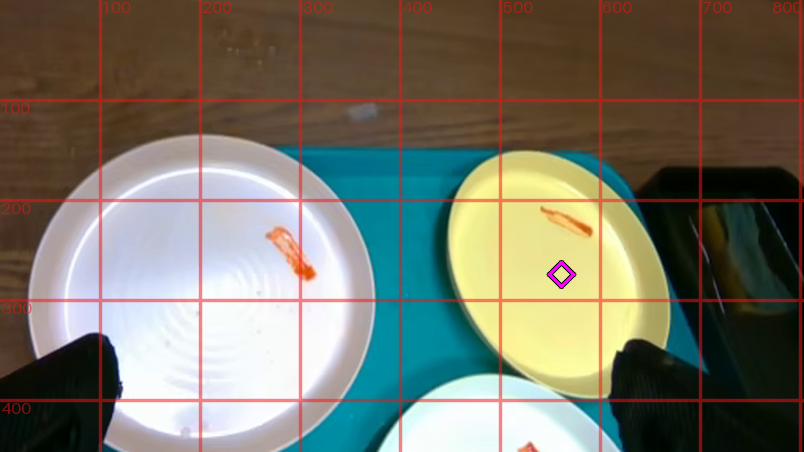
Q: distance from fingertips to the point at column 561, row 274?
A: 340 millimetres
